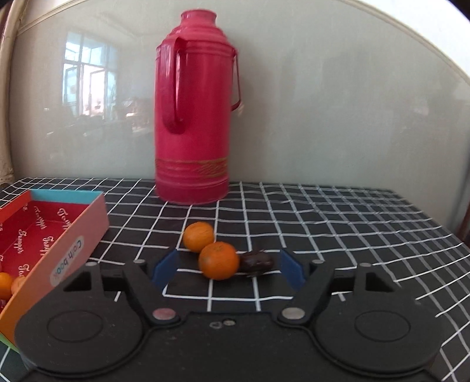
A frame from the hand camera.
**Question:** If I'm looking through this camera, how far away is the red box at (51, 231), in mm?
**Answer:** 246 millimeters.

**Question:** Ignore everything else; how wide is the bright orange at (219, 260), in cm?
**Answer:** 3.9 centimeters.

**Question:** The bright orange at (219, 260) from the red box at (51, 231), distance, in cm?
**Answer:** 26.3 centimeters.

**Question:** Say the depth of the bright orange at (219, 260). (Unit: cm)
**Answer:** 20.3 centimeters.

